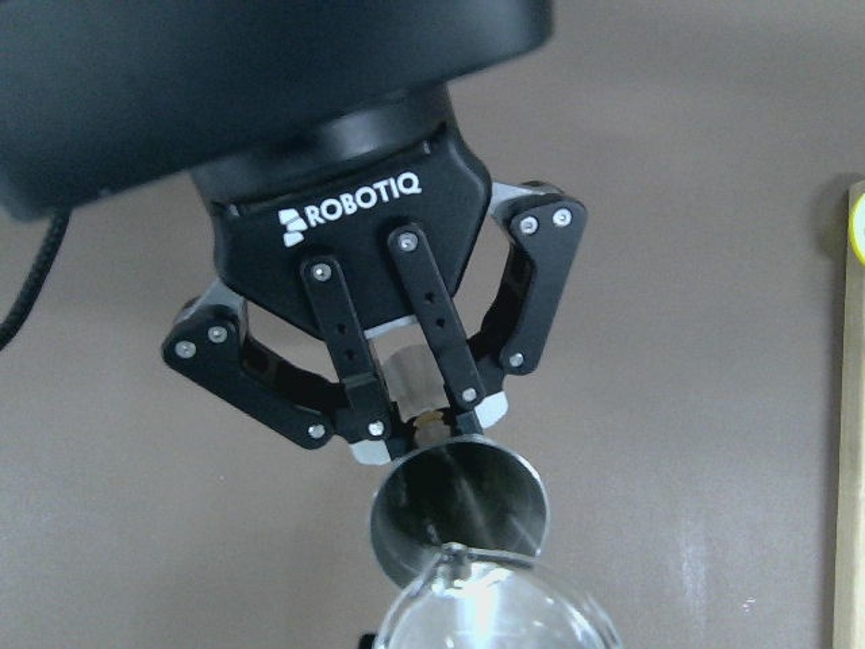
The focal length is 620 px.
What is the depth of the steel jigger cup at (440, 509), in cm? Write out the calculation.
Real span ~ 4.6 cm
Edge pixels: (369, 526), (542, 485)
Span in the image = sqrt((542 - 369)**2 + (526 - 485)**2) = 178 px
Depth = focal length * real span / span in the image = 620 * 4.6 / 178 = 16.0 cm
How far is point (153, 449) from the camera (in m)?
0.357
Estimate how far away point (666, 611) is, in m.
0.375
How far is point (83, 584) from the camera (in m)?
0.351
